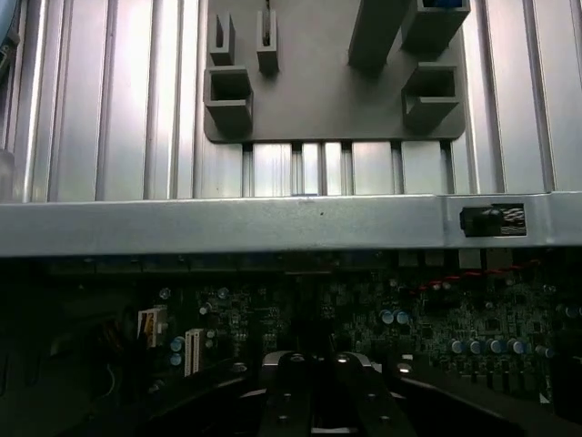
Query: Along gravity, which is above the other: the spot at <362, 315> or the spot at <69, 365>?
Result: The spot at <69, 365>
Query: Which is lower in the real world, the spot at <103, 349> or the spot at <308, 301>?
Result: The spot at <308, 301>
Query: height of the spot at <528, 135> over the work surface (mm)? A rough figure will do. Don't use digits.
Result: Zero millimetres
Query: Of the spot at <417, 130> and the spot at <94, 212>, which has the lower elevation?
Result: The spot at <417, 130>
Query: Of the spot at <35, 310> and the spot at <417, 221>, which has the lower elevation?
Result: The spot at <35, 310>
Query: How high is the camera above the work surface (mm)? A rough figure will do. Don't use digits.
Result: Two hundred seventy-nine millimetres
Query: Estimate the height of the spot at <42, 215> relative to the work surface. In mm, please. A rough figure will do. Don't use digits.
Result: One hundred seventy millimetres
